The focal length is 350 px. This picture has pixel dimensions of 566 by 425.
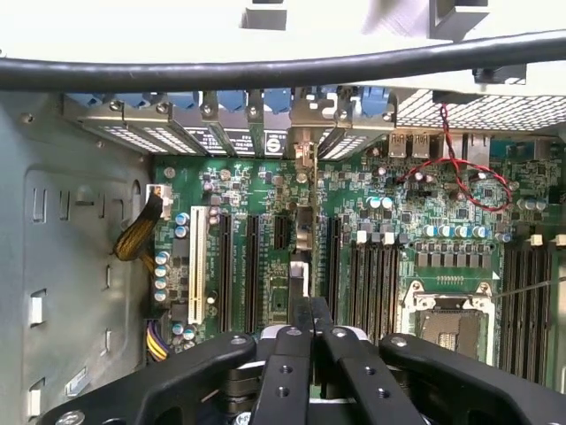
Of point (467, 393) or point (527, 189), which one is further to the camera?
point (527, 189)

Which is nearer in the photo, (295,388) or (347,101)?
(295,388)

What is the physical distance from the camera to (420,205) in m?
0.271

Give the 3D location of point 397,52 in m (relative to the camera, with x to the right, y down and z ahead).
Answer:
(0.035, -0.049, 0.104)

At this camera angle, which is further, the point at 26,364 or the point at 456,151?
the point at 456,151

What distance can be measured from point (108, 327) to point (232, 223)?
0.347 ft

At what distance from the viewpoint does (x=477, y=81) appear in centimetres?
11.8

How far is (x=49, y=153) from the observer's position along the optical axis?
5.67 inches

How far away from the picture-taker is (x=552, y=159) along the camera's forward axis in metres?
0.275

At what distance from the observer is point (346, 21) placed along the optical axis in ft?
0.912

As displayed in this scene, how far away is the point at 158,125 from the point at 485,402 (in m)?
0.158

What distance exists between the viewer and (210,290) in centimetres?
26.4

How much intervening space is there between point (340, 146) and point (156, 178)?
5.66 inches

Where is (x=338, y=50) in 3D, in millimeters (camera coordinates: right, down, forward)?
(18, -54, 113)

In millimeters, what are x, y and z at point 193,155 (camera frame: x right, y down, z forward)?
(-67, -46, 262)

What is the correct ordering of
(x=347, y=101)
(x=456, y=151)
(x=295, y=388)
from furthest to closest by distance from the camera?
(x=456, y=151) > (x=347, y=101) > (x=295, y=388)

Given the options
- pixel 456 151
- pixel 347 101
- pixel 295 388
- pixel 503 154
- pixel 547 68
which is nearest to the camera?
pixel 295 388

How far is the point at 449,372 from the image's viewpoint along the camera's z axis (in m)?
0.090

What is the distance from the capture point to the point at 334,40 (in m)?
0.113

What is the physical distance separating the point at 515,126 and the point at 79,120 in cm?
25.2

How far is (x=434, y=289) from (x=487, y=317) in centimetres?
5.0

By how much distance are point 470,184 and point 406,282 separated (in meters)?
0.092

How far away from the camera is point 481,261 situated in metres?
0.270
